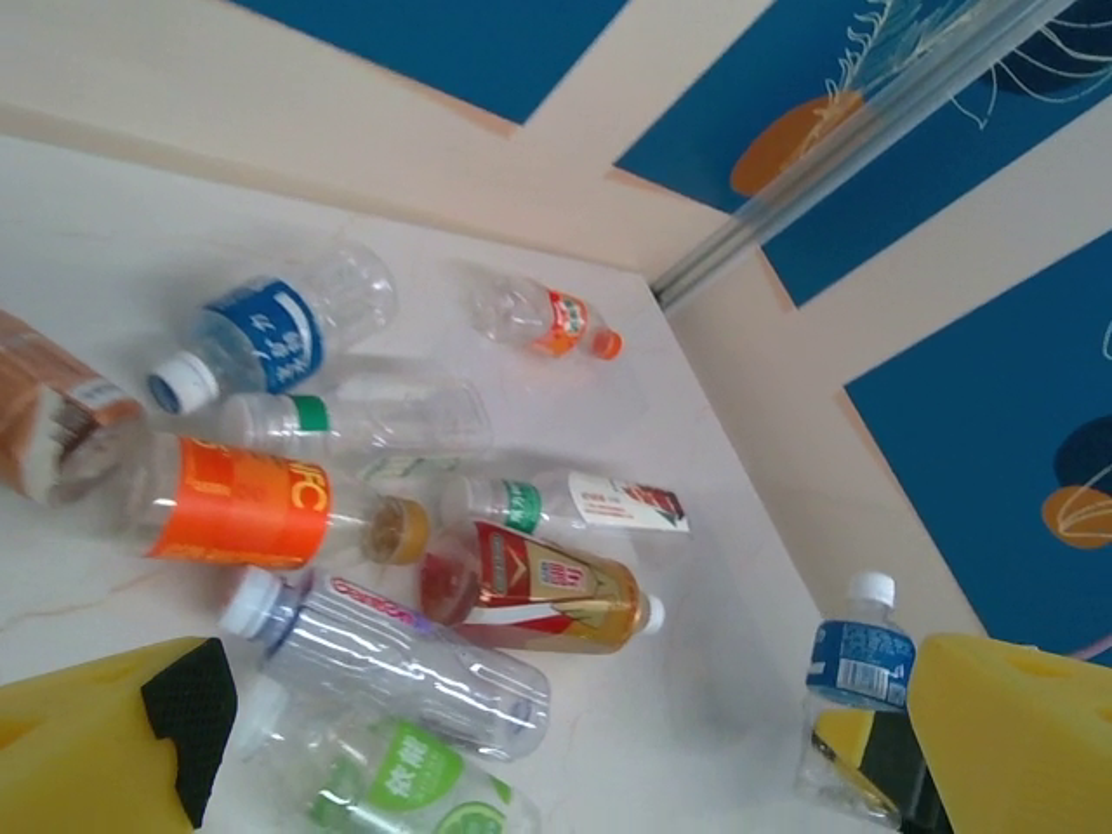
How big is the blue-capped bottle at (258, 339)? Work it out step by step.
Real size ≈ 15.9 cm
Opposite edges: (152, 393), (389, 274)
Size in the image = √((389 − 152)² + (393 − 274)²) = 265 px
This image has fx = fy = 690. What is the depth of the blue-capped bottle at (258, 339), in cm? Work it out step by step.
Depth = focal length × real size / size in the image = 690 × 15.9 / 265 = 41.4 cm
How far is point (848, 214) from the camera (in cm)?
79.7
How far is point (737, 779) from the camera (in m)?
0.529
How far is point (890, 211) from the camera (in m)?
0.767
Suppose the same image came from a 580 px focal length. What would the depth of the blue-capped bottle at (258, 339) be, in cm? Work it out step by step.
Depth = focal length × real size / size in the image = 580 × 15.9 / 265 = 34.8 cm
